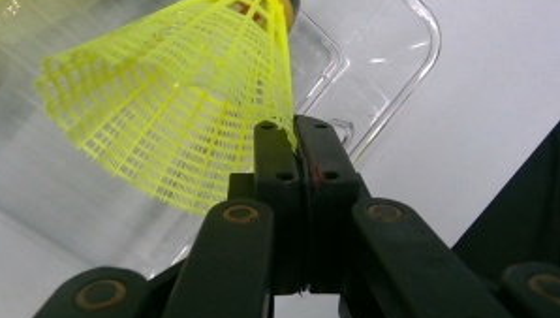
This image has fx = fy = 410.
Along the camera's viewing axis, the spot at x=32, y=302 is eighteen centimetres out.
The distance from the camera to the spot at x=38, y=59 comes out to seventeen centimetres.
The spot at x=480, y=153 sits twenty-two centimetres from the camera.
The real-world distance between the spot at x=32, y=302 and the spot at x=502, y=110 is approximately twenty-five centimetres.
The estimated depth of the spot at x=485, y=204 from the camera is twenty-two centimetres.
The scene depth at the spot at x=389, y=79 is twenty centimetres.
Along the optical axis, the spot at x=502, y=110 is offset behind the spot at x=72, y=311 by sixteen centimetres.
